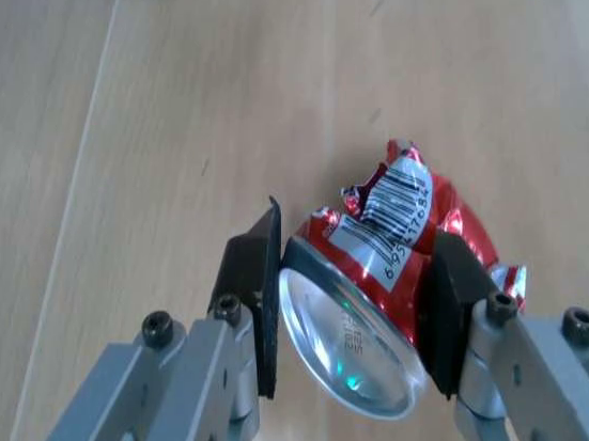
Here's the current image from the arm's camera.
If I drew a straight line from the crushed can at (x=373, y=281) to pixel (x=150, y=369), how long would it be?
7.1 centimeters
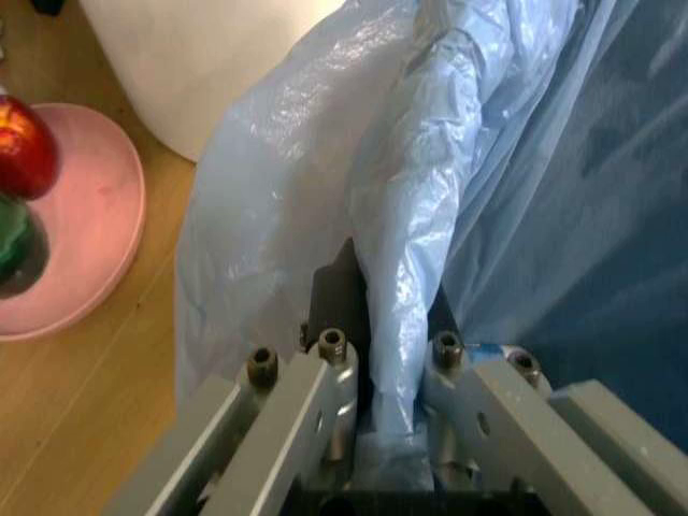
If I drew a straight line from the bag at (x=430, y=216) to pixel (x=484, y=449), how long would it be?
4.9 centimeters
